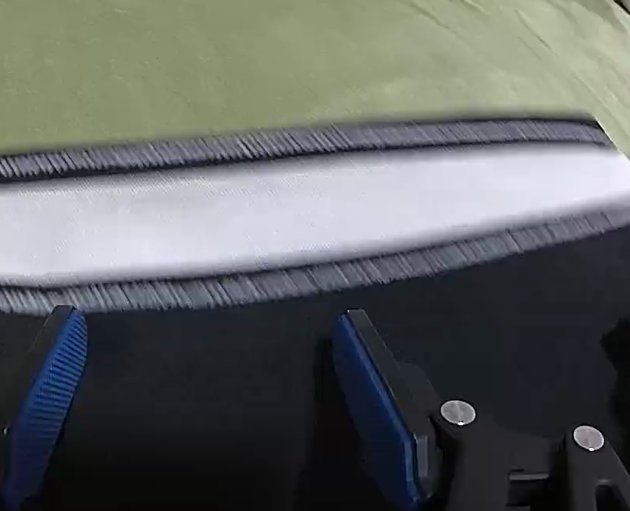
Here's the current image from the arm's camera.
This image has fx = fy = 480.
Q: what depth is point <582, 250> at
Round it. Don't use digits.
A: Sixteen centimetres.
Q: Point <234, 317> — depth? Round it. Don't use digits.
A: Twelve centimetres.
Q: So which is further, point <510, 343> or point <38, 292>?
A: Point <510, 343>.
